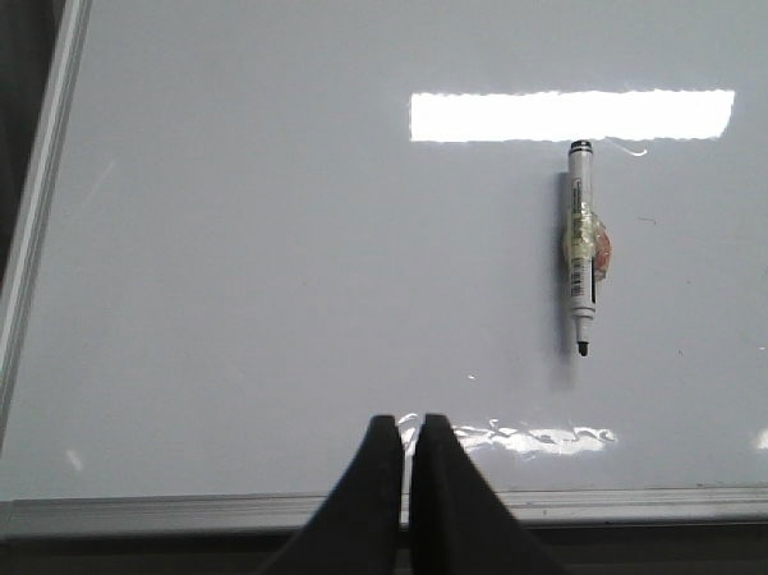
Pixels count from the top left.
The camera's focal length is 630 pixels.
What lateral and vertical jog brings the TCP onto the line toward the board at x=569, y=115?
Answer: Right 11.5 cm, up 2.6 cm
how far forward must the claw go to be level with the board at x=569, y=115
Answer: 34.8 cm
